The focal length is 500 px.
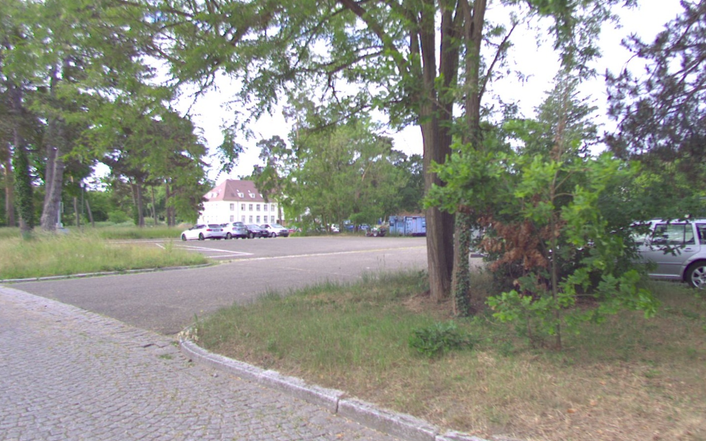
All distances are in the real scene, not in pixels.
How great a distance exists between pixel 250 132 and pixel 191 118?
5.18 feet

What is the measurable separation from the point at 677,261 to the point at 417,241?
92.3 feet

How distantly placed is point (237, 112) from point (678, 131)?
628cm

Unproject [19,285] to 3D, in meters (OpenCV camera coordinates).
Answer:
(-8.74, 1.67, 13.60)

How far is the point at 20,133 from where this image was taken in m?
30.5

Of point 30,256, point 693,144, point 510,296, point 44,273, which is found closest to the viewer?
point 693,144

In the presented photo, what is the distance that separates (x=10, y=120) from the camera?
2833 centimetres

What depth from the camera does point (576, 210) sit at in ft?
13.4

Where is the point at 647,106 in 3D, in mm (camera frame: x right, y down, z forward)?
(4101, -1540, 6686)

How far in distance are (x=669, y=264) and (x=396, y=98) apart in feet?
26.8

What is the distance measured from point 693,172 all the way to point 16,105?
35977 mm

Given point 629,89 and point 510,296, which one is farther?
point 510,296

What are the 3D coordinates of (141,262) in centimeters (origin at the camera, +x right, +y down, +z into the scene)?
(-707, 137, 1712)

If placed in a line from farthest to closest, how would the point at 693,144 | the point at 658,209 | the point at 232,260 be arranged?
the point at 232,260
the point at 693,144
the point at 658,209

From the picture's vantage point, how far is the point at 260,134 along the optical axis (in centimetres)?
657

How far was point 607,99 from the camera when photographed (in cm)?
690

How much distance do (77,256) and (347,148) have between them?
29.0 m

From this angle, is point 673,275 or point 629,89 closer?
point 629,89

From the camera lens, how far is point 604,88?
6731 mm

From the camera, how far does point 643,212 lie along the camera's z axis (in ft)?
21.2

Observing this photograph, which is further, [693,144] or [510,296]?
[510,296]

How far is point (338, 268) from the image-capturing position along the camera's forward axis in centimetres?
1684

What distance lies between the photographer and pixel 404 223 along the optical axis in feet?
138
